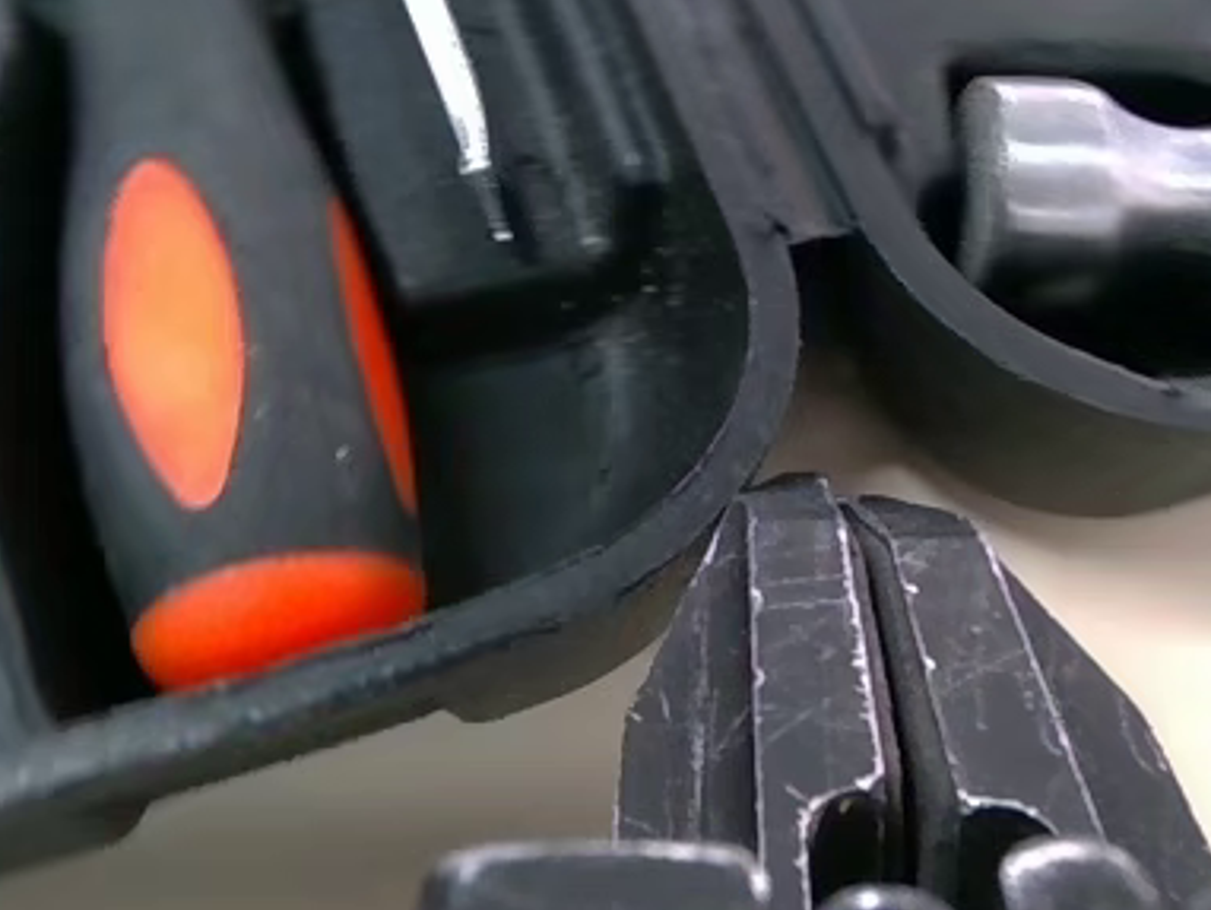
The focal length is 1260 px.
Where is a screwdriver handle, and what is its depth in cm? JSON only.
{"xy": [233, 375], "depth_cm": 11.0}
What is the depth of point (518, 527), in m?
0.13
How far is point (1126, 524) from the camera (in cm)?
13.2
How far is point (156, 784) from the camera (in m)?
0.09
